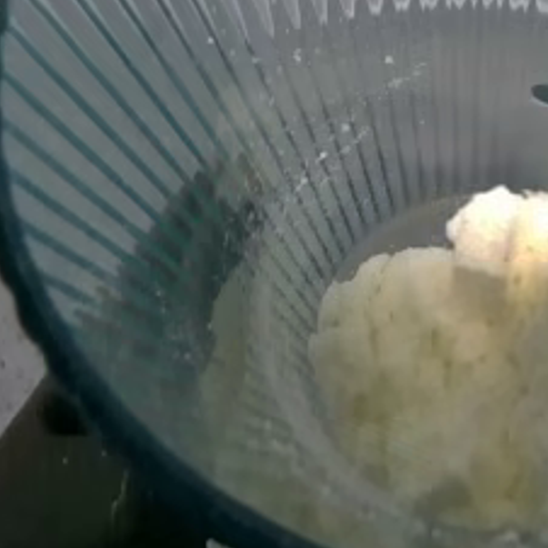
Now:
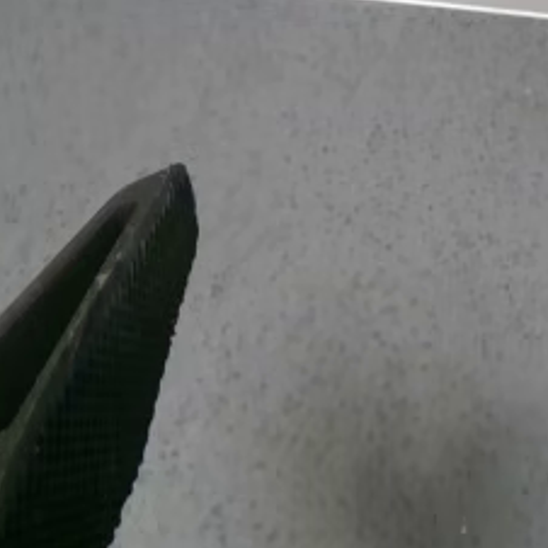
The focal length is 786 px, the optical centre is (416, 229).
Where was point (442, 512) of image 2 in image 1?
out of view
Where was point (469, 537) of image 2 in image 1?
out of view
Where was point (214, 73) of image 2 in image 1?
out of view
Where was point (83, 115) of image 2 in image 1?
out of view
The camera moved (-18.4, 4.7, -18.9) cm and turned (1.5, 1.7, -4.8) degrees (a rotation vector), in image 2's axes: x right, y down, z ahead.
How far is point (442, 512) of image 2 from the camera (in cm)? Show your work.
In image 1: out of view, so can't triangulate
Estimated depth ≈ 35.5 cm
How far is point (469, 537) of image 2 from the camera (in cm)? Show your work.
In image 1: out of view, so can't triangulate
Estimated depth ≈ 34.7 cm
